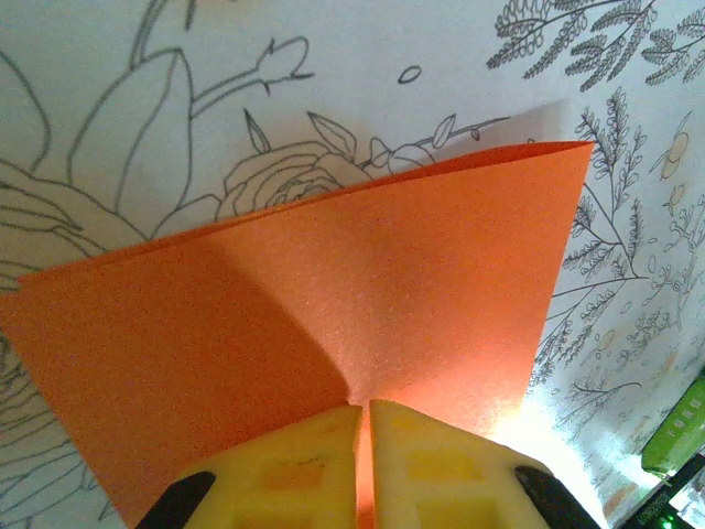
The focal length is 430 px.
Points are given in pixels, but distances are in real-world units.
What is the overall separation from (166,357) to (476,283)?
61 mm

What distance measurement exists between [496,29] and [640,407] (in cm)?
22.9

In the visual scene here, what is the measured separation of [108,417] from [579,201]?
0.356 feet

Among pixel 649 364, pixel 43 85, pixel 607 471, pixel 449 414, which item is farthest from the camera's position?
pixel 607 471

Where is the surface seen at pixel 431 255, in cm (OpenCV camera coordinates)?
(1.4, -0.2, 8.1)

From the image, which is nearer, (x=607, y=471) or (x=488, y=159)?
(x=488, y=159)

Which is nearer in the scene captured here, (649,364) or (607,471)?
(649,364)

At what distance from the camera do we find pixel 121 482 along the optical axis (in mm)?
66

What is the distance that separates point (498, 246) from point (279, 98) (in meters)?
0.055

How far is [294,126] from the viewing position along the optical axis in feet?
0.191

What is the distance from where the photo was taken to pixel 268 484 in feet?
0.205

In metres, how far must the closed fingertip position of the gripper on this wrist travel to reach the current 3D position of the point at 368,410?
0.006

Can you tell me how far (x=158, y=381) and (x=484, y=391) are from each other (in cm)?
8.2

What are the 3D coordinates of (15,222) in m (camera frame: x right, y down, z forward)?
(-0.037, -0.005, 0.046)

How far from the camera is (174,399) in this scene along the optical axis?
0.213 ft

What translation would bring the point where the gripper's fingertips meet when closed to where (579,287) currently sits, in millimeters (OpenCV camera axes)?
(64, -28, 33)

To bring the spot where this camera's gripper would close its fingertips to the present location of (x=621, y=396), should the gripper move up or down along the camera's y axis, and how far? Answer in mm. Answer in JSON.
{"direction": "down", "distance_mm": 26}

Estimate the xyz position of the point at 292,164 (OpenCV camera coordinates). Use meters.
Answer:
(-0.009, -0.014, 0.061)

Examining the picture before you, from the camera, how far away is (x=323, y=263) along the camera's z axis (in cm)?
6.9

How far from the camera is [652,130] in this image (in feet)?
0.366

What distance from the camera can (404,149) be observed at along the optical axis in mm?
70

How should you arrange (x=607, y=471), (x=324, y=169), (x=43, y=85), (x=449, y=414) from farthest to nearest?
(x=607, y=471) > (x=449, y=414) > (x=324, y=169) > (x=43, y=85)

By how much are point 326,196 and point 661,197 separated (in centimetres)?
12.0

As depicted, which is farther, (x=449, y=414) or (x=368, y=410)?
(x=449, y=414)

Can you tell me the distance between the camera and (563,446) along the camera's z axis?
18.0 centimetres

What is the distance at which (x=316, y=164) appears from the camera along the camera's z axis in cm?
6.3

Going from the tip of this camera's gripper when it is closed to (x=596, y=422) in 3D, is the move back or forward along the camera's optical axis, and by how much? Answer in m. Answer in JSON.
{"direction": "forward", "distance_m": 0.098}
